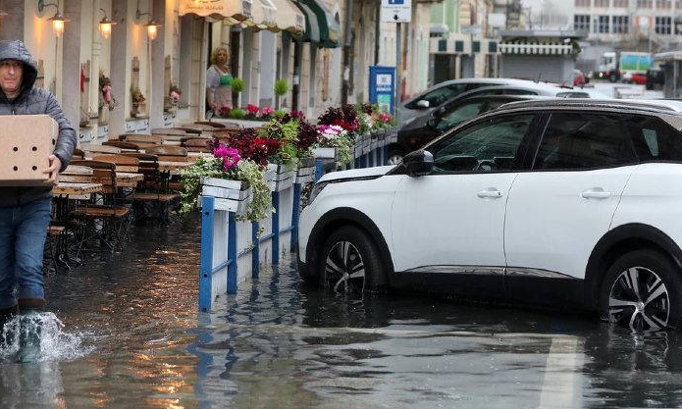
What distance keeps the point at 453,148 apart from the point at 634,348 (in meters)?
2.54

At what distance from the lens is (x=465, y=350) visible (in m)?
10.6

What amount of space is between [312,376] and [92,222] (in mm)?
7178

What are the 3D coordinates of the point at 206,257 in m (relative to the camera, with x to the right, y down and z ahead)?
(-0.90, 0.35, 12.12)

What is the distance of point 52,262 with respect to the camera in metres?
14.9

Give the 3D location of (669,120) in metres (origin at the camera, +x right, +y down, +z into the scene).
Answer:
(2.09, -0.54, 11.59)

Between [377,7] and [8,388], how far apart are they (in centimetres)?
4898

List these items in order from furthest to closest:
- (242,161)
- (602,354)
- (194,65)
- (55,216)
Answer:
1. (194,65)
2. (55,216)
3. (242,161)
4. (602,354)

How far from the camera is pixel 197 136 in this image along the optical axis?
22.4m

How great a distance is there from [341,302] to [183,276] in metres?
1.92

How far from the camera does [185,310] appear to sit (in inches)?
483

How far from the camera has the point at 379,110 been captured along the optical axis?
2893cm

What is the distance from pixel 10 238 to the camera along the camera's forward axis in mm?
10006

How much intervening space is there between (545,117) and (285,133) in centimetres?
362

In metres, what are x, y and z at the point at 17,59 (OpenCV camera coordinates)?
(-1.77, -0.80, 9.94)

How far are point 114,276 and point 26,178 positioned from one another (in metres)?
4.67

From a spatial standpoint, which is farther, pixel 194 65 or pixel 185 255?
pixel 194 65

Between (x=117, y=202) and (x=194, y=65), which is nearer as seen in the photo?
(x=117, y=202)

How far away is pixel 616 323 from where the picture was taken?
11.7 metres

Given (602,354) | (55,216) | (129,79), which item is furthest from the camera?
(129,79)

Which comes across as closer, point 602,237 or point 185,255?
point 602,237

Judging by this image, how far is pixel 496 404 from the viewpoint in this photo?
29.0ft

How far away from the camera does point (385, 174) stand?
43.6 feet
